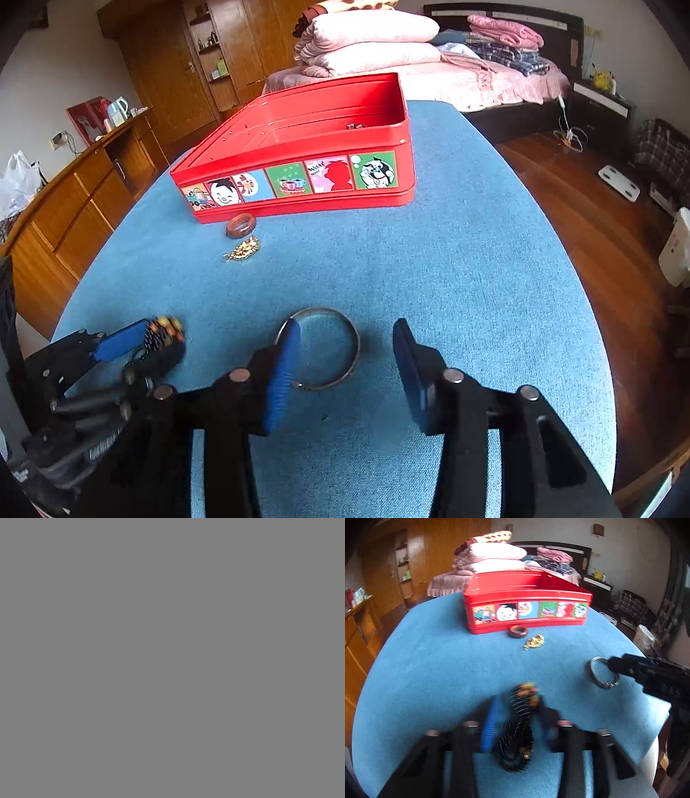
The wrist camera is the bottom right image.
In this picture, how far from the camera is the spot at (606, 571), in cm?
144.2
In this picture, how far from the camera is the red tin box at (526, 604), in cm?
18.4
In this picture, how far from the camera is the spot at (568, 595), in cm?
18.4
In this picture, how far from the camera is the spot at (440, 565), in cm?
203.6
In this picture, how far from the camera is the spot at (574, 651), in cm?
17.9
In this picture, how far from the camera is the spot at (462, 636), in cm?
19.8
